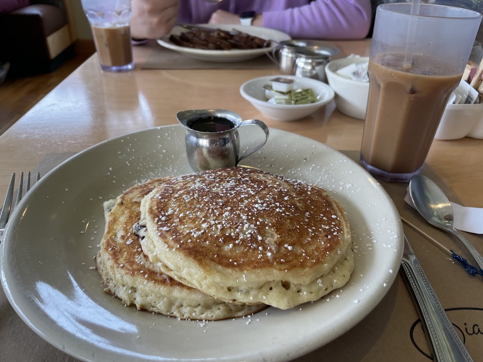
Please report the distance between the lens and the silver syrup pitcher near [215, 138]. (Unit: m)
About 0.408 metres from the camera.
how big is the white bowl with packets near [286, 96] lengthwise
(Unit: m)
0.119 metres, roughly.
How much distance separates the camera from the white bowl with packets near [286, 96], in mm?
The white bowl with packets near [286, 96] sits about 523 millimetres away.
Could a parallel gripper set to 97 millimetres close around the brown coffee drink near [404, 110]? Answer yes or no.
Yes.
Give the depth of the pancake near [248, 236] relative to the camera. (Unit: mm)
Estimated at 306 millimetres.
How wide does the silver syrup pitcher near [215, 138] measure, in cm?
8.2 centimetres
